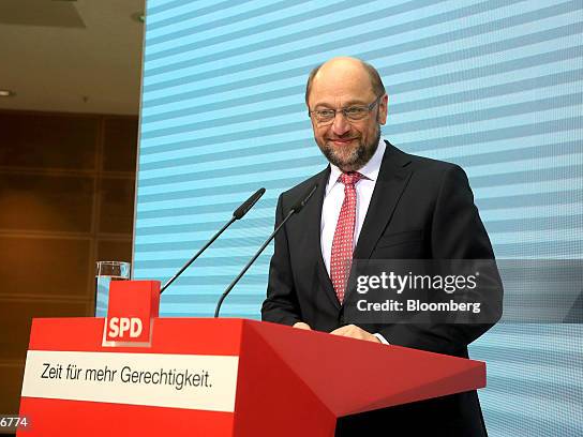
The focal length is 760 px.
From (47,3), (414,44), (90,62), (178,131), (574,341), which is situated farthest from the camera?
(90,62)

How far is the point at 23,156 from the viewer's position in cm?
691

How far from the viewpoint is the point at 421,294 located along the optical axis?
68.9 inches

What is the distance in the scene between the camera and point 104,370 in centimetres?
109

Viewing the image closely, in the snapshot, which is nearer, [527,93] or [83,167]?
[527,93]

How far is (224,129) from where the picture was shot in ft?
9.91

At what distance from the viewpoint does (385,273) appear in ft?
5.60

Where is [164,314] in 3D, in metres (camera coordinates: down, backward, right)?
(0.38, -3.05, -0.51)

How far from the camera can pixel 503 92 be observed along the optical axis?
232 cm

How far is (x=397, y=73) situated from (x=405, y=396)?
5.33 feet

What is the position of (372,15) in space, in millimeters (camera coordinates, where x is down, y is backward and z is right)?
(-711, -2678, 283)

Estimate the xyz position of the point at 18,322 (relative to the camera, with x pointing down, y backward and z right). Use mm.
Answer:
(926, -6746, -2416)

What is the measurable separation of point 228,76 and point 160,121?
1.32 ft

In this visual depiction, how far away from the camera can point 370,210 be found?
1.73 metres

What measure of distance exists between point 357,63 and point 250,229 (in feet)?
3.57

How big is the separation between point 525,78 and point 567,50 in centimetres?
14

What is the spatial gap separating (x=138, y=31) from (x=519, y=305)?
12.5 ft

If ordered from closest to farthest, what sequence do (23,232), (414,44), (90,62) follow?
1. (414,44)
2. (90,62)
3. (23,232)

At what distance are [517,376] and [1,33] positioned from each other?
14.7 ft

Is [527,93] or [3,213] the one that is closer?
[527,93]

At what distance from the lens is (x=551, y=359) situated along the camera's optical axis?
6.91 feet

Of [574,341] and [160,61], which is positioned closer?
[574,341]

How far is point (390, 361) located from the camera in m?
1.10
